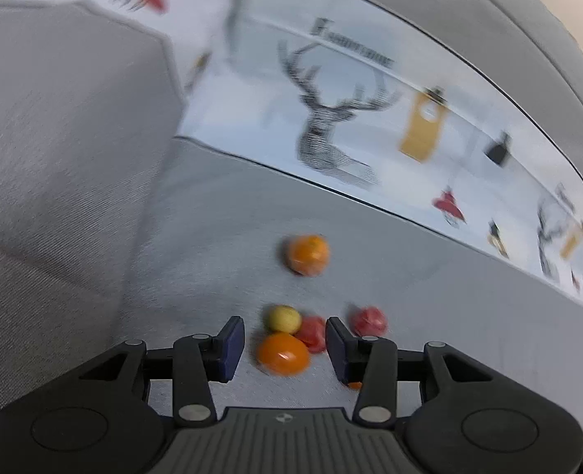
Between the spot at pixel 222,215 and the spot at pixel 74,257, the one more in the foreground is the spot at pixel 74,257.
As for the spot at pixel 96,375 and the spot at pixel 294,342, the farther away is the spot at pixel 294,342.
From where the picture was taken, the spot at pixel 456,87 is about 15.8 in away.
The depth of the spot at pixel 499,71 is 14.6 in.
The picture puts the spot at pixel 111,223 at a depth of 7.1 in.
